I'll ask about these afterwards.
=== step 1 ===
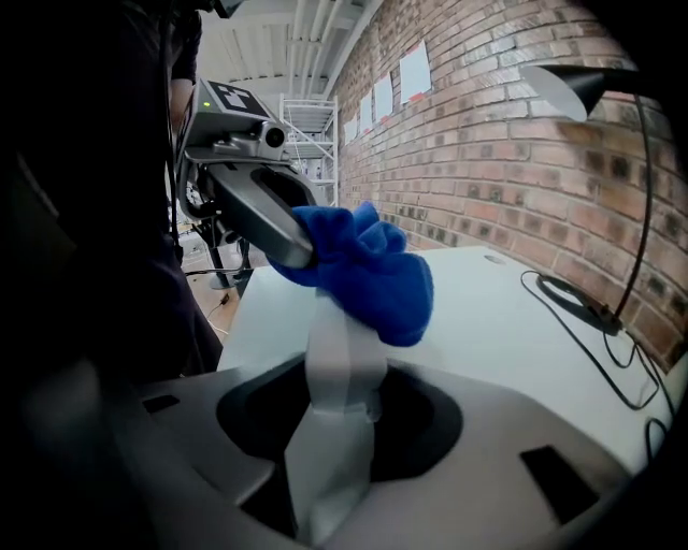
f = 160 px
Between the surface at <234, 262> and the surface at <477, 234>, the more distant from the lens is the surface at <234, 262>.
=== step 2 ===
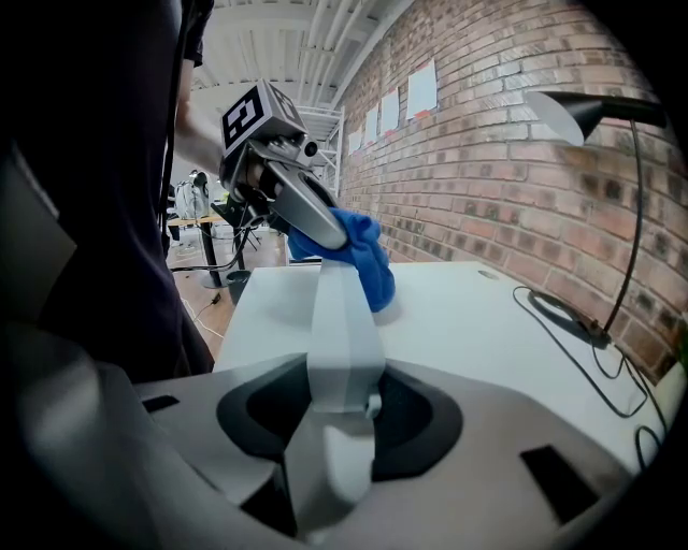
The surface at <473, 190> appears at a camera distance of 16.0 inches.
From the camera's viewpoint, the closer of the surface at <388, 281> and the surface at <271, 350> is the surface at <271, 350>.
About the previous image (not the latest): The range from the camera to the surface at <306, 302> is 6.9 inches.
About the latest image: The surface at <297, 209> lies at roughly 5.2 inches from the camera.
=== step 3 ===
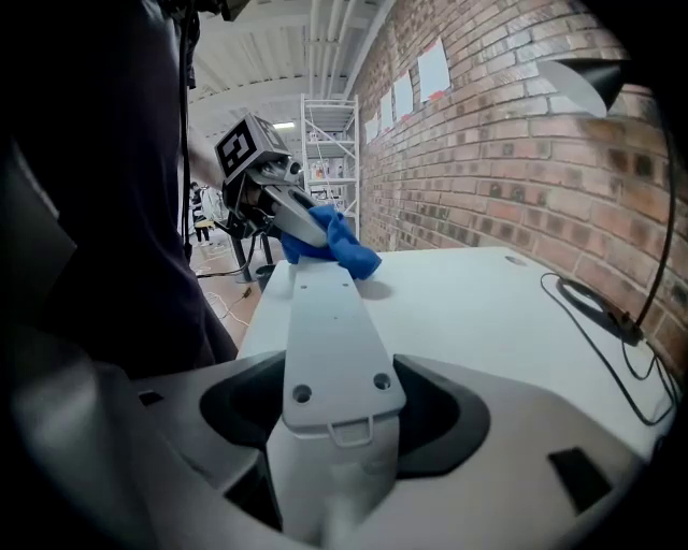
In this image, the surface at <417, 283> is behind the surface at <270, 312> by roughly 2.0 inches.
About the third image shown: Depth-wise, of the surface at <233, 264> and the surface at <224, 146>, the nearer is the surface at <224, 146>.
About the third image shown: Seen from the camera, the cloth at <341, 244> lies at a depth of 7.2 inches.
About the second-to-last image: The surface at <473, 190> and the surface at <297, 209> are 22.8 inches apart.
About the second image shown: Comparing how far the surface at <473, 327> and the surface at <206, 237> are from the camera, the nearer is the surface at <473, 327>.
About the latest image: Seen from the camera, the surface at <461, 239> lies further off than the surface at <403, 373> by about 17.5 inches.
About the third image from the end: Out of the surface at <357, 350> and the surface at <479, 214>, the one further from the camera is the surface at <479, 214>.
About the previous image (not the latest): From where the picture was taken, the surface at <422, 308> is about 7.5 inches away.
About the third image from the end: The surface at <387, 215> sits 35.7 inches from the camera.
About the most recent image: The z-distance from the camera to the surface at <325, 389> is 2.8 inches.
